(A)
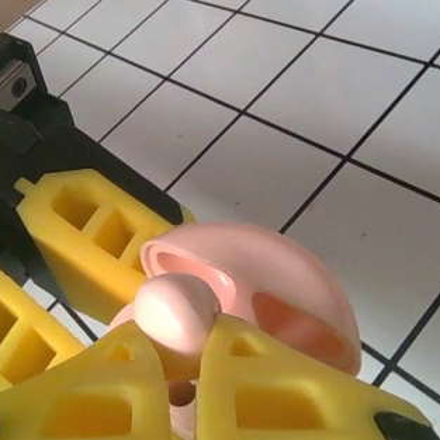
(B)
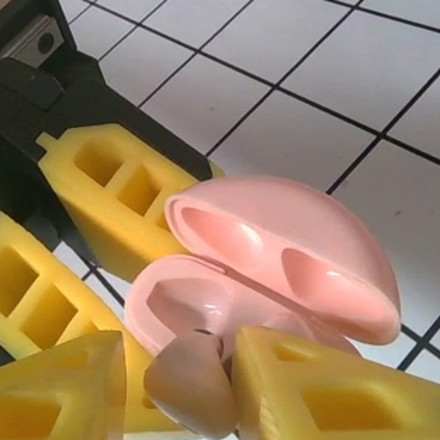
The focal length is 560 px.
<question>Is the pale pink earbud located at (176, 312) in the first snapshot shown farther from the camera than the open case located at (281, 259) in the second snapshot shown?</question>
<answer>no</answer>
